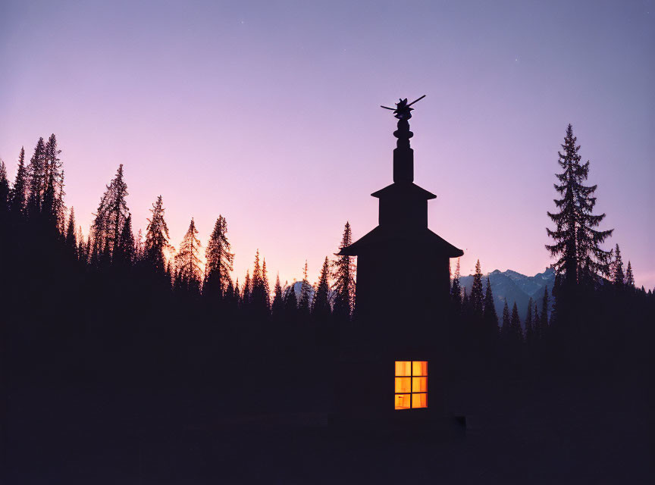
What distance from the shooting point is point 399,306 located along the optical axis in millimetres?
16688

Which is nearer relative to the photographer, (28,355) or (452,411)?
(452,411)

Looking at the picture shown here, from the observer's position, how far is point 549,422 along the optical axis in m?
22.5

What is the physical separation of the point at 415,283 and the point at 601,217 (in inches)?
909

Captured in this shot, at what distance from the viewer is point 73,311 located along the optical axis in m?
39.3

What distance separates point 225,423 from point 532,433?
10957 millimetres

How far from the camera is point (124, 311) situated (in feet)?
131

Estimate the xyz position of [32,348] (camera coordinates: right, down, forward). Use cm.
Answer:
(-1963, 710, 3684)

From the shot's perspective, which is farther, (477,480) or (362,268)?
(362,268)

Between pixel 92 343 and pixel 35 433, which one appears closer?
pixel 35 433

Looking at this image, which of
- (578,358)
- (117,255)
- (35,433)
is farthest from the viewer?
(117,255)

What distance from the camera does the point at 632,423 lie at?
76.1 feet

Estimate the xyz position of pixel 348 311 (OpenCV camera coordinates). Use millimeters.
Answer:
(1787, 5881, 47375)

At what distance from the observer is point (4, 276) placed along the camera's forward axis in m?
36.2

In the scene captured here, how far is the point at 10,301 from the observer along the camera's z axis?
36.2 m

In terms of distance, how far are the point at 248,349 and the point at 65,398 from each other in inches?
661

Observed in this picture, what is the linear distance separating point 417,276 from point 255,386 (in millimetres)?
25387

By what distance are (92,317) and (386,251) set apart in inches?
1154

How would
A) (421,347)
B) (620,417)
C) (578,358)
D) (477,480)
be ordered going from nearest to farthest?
(477,480) → (421,347) → (620,417) → (578,358)

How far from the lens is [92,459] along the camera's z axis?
47.6 ft

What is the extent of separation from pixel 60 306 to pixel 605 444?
3504 cm

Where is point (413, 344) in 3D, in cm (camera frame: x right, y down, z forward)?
(259, 307, 1664)

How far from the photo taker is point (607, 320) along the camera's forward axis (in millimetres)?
34656
